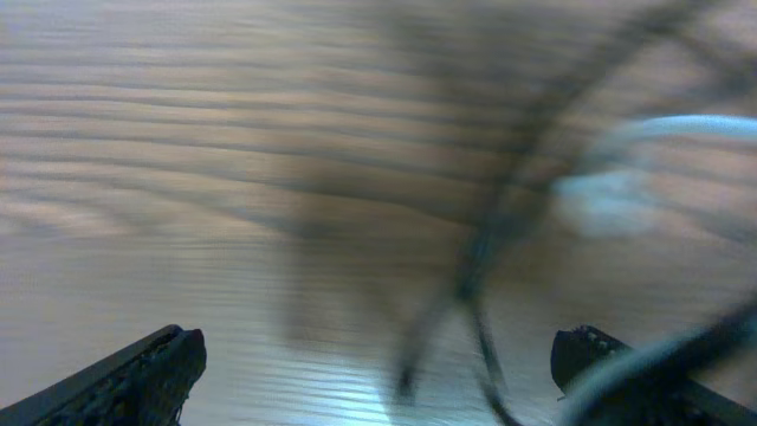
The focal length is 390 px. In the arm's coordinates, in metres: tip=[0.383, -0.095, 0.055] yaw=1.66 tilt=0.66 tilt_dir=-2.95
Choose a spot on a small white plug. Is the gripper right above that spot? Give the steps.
Small white plug: at (603, 199)
Spot straight below the gripper: (390, 327)
Error right in the image ≈ 0.088 m
Error up in the image ≈ 0.052 m
Image right, in the arm's axes = (cos(yaw), sin(yaw)) = (cos(1.66), sin(1.66)) = (-0.089, 0.996)
Image up, in the arm's axes = (-sin(yaw), cos(yaw)) = (-0.996, -0.089)
Move = error right × image right + error up × image up = 0.088 × (-0.089, 0.996) + 0.052 × (-0.996, -0.089) = (-0.060, 0.083) m
Goal = tip + move = (0.383, -0.095) + (-0.060, 0.083) = (0.323, -0.012) m
Distance to move = √((-0.060)² + 0.083²) = 0.102 m
Lined up (within 0.02 m)? 0.102 ≥ 0.02, so no
